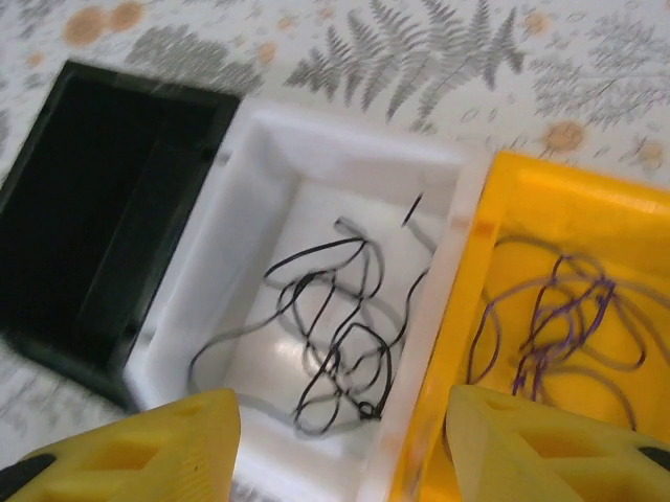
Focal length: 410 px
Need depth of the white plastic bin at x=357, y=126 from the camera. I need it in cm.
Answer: Around 18.5 centimeters.
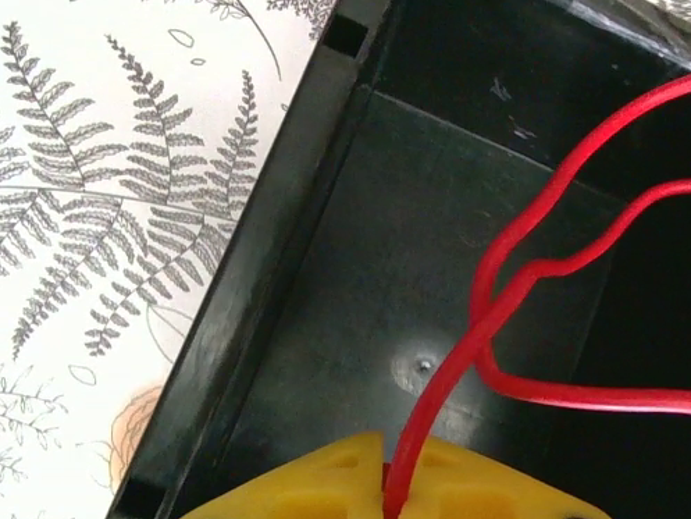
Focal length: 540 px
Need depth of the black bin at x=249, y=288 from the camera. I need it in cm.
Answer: Around 9.6 centimeters.
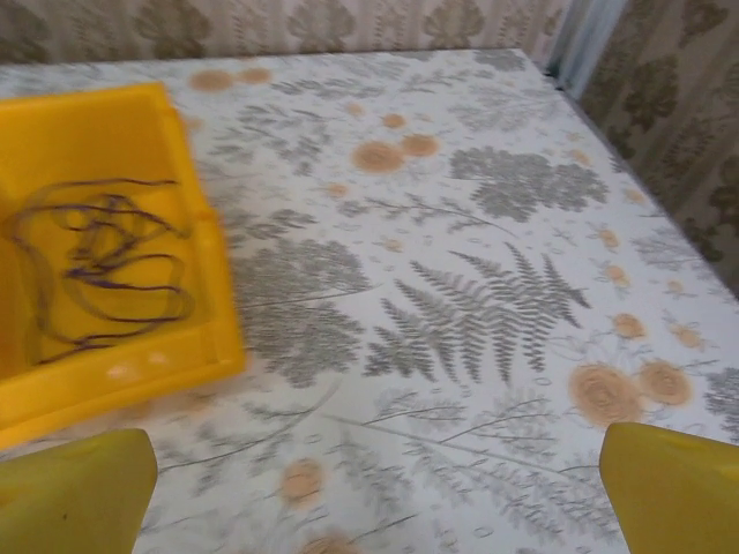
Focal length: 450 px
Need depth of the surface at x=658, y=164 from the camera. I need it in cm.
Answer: Around 43.3 centimeters.
